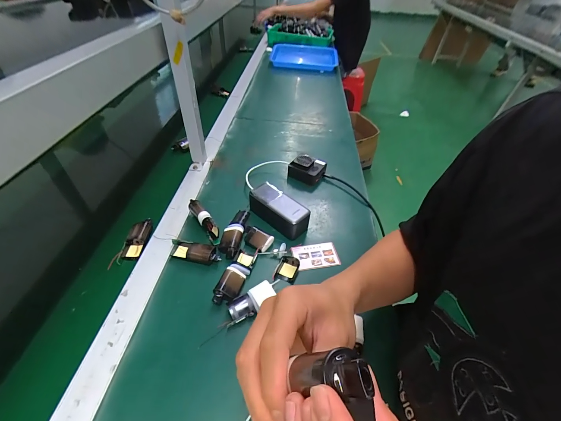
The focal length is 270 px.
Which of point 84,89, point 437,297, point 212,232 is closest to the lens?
point 437,297

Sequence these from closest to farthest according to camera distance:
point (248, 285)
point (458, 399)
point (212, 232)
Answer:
point (458, 399), point (248, 285), point (212, 232)

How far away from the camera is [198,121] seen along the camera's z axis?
24.70 inches

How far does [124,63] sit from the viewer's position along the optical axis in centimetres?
58.8

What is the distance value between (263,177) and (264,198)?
14.1 cm

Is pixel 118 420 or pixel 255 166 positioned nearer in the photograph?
pixel 118 420

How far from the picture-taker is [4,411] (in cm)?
48.3

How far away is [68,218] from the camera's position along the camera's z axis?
1.02 metres

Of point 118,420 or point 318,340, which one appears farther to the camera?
point 118,420

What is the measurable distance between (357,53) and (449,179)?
2370mm

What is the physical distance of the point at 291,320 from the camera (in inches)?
7.00

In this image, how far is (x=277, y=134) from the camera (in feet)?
2.71

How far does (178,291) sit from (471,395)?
15.62 inches

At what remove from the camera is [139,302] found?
1.404 feet

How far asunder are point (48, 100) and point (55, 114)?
0.04m

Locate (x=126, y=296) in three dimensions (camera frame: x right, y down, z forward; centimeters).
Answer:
(-24.8, 13.9, 42.8)

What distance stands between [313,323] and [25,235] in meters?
1.21

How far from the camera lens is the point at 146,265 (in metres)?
0.47

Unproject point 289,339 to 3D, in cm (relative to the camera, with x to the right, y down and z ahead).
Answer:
(0.6, 8.0, 16.6)

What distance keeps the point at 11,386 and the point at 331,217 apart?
0.70 m

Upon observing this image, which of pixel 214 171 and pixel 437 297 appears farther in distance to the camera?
pixel 214 171

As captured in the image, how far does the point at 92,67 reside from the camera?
0.61 metres

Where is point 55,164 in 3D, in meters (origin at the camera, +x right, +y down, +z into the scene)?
(-0.643, -0.132, 0.761)
